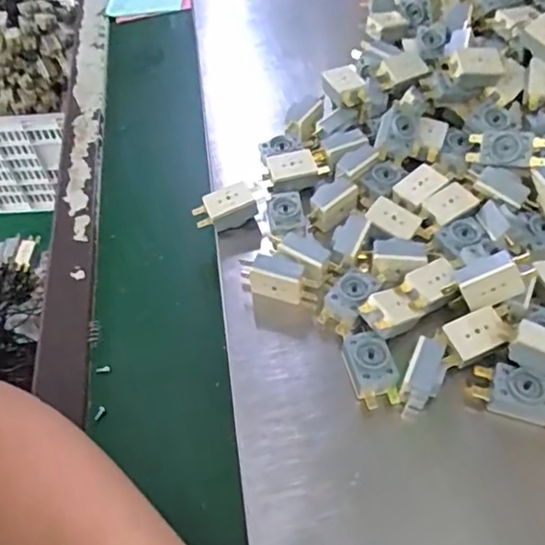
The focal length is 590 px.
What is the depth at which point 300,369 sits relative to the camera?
0.395m

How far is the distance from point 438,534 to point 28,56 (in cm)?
125.3

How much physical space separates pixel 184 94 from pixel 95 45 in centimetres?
16.9

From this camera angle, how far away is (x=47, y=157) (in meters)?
1.473

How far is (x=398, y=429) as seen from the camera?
369mm

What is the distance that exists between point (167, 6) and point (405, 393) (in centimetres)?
57.3

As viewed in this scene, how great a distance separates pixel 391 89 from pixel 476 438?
0.312 meters

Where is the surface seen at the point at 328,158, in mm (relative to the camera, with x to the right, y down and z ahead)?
(46, -94, 488)

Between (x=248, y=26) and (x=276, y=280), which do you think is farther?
(x=248, y=26)

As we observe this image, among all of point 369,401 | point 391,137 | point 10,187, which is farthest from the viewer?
point 10,187

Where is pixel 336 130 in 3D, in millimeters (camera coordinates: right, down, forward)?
(55, -121, 505)

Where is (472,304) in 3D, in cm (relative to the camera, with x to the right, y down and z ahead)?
(13.3, 2.1, 39.3)

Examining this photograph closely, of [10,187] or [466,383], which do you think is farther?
[10,187]

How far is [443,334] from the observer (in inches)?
15.40

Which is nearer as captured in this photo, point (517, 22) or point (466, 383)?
point (466, 383)

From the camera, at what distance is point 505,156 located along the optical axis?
45.9 cm

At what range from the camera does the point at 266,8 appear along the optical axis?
65.8cm

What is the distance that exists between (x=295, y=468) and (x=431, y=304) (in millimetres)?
143

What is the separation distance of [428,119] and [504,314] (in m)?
0.201

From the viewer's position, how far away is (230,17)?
0.652m

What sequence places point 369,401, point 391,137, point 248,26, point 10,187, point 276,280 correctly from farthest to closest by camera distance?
point 10,187
point 248,26
point 391,137
point 276,280
point 369,401

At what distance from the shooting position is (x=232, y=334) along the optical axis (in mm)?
418

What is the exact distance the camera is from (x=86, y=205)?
1.725ft
